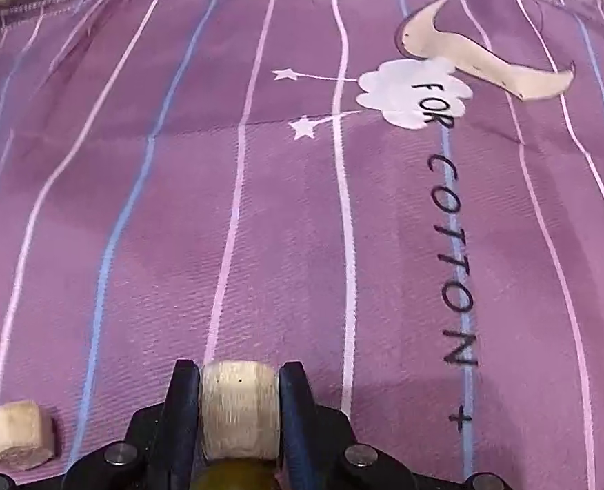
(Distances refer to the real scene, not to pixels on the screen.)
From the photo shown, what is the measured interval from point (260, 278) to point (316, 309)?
23 millimetres

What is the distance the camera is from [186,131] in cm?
18.6

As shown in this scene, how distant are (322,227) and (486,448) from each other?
91 mm

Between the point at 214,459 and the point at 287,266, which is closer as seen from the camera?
the point at 214,459

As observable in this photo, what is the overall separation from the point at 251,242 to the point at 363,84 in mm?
101

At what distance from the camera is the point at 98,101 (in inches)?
8.11

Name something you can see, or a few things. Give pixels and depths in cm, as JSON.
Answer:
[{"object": "pale chunk", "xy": [239, 409], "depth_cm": 10.4}]

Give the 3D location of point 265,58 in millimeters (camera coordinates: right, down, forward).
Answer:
(-17, -102, 216)

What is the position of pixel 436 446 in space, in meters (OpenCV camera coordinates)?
(0.041, 0.057, 0.109)

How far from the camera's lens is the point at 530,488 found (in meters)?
0.10

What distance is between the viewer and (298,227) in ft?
0.49

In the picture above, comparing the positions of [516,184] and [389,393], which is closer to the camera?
[389,393]

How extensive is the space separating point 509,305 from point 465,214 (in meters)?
0.04

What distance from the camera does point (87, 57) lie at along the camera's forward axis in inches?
8.75

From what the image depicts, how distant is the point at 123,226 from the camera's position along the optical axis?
0.516 feet

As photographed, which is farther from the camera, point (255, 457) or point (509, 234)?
point (509, 234)

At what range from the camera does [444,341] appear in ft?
0.41

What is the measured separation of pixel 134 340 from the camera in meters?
0.13
